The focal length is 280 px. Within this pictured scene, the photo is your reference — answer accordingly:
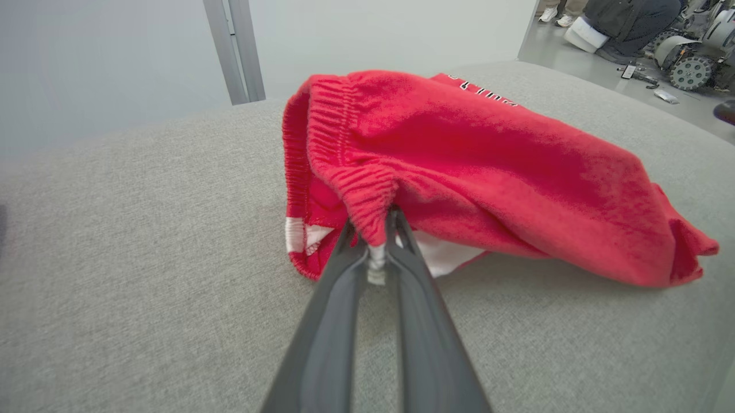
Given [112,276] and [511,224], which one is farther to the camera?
[112,276]

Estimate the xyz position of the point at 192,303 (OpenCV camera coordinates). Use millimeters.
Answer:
(-97, 59, 152)

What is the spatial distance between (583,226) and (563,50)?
2957 millimetres

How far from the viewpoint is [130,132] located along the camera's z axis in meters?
0.294

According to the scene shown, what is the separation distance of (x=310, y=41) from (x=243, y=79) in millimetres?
174

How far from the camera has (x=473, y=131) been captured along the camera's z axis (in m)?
0.133

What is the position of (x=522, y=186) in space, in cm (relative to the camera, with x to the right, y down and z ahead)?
(8.2, -0.5, 14.7)

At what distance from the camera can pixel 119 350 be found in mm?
132

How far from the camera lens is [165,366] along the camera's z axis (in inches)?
5.08

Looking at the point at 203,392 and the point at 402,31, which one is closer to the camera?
the point at 203,392

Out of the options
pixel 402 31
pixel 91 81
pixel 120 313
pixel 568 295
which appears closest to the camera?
pixel 120 313

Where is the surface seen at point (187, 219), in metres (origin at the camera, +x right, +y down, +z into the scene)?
(-0.126, 0.017, 0.194)

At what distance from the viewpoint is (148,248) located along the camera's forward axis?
175 mm

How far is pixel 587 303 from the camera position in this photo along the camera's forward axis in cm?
17.2

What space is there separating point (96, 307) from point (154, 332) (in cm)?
4.1

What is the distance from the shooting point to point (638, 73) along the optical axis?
193.0cm

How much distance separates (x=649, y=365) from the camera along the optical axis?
0.153 m

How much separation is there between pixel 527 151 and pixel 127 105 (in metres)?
0.675

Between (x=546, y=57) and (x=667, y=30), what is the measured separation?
0.913 metres

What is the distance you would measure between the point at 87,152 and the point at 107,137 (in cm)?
3.4

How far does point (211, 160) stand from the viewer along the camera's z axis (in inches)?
9.71

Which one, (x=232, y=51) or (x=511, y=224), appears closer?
(x=511, y=224)

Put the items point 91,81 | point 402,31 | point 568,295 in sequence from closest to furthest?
point 568,295
point 91,81
point 402,31
